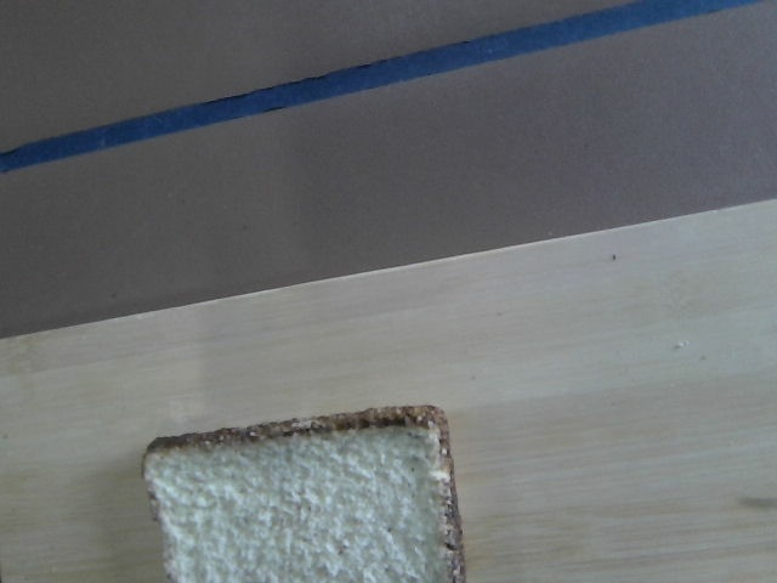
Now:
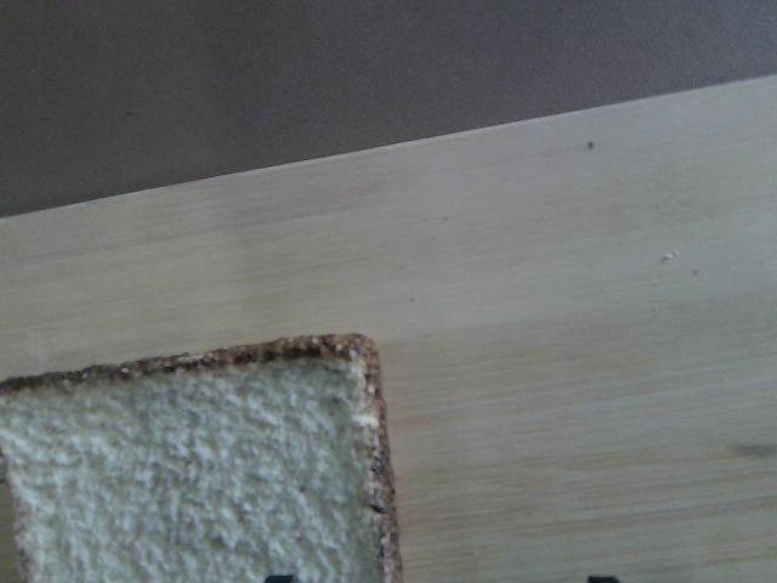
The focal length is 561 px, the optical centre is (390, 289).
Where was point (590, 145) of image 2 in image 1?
[613, 257]
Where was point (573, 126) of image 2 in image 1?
[600, 242]
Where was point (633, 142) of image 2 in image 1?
[648, 254]
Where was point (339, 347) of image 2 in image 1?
[419, 418]
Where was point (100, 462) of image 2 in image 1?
[230, 505]
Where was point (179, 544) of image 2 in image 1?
[291, 572]
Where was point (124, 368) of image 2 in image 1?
[251, 432]
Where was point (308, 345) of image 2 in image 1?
[394, 416]
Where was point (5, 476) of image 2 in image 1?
[157, 515]
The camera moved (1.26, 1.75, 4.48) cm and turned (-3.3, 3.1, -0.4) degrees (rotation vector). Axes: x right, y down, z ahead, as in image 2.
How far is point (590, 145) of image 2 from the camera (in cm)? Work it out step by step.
Same point in image 1: (613, 257)
Lens distortion: small
With the camera's turn undone = (613, 257) rotated by (3.3, -3.1, 0.4) degrees = (580, 227)
Shift in y = 227 - 145 = 82 px
Pixels from centre = 227 - 289 = -62 px
Depth = (focal length * move down - pixels from centre * move ahead) / shift = (561 * 1.75 - (-62) * 4.48) / 82 = (981.75 - (-277.76)) / 82 = 1259.51 / 82 = 15.4 cm
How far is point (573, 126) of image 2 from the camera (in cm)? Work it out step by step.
Same point in image 1: (600, 242)
Lens distortion: small
With the camera's turn undone = (600, 242) rotated by (3.3, -3.1, 0.4) degrees = (568, 212)
Shift in y = 212 - 126 = 86 px
Pixels from centre = 212 - 289 = -77 px
Depth = (focal length * move down - pixels from centre * move ahead) / shift = (561 * 1.75 - (-77) * 4.48) / 86 = (981.75 - (-344.96)) / 86 = 1326.71 / 86 = 15.4 cm
